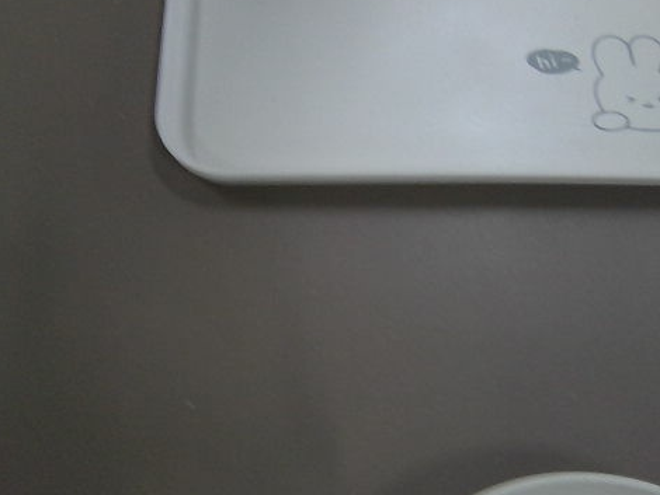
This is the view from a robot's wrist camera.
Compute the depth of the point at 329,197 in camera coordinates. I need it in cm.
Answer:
Depth: 31.3 cm.
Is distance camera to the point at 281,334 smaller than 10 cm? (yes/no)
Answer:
No.
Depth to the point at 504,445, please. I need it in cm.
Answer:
I'd say 26.5 cm.
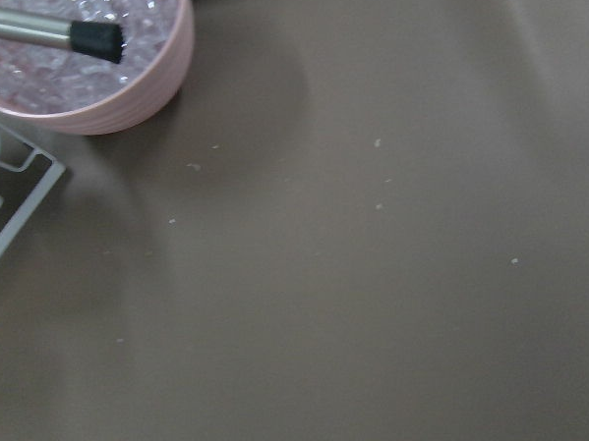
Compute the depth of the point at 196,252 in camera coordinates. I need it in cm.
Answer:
Depth: 39.6 cm.
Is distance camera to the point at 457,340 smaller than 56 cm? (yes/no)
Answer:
Yes.
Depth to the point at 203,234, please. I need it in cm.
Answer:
I'd say 40.0 cm.
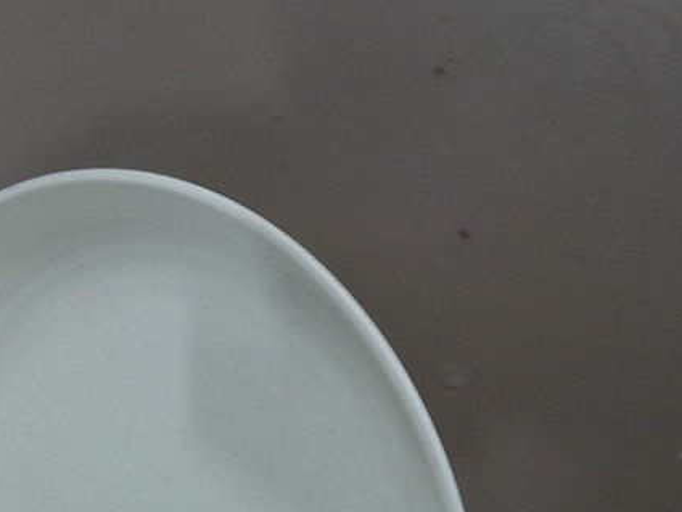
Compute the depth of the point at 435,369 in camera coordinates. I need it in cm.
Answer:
Depth: 22.1 cm.
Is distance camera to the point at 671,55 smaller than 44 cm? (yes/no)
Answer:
Yes.
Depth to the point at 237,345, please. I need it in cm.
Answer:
I'd say 20.8 cm.
